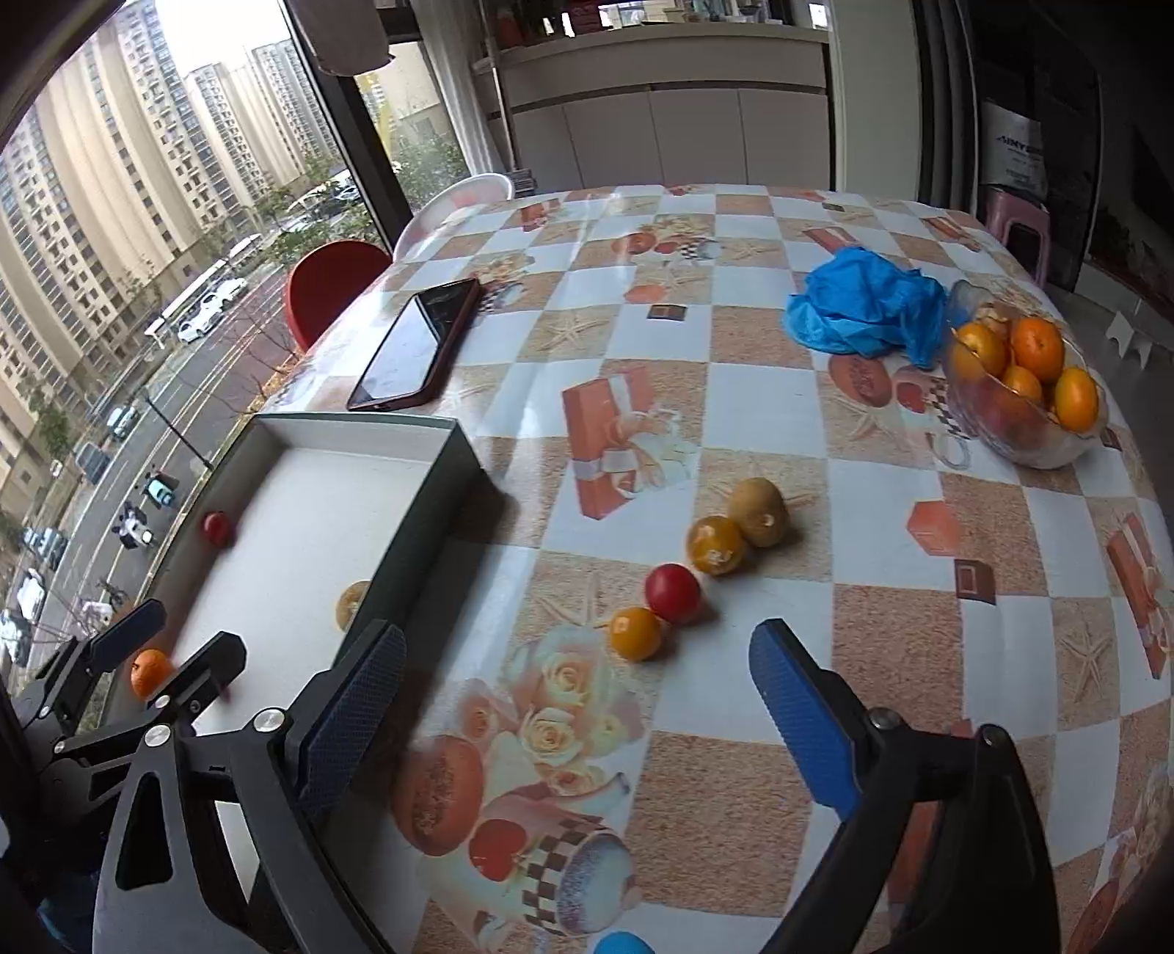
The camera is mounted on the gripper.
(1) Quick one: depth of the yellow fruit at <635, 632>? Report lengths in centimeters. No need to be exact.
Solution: 15 cm or so.
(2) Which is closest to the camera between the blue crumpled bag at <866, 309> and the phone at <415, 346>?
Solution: I'd say the blue crumpled bag.
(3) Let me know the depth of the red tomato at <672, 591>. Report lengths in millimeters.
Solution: 159 mm or so.
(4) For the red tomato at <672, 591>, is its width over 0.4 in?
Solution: yes
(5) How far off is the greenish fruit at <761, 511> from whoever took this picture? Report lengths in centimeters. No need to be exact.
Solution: The depth is 16 cm.
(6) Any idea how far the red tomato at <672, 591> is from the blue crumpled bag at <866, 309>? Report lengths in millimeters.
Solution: Around 213 mm.
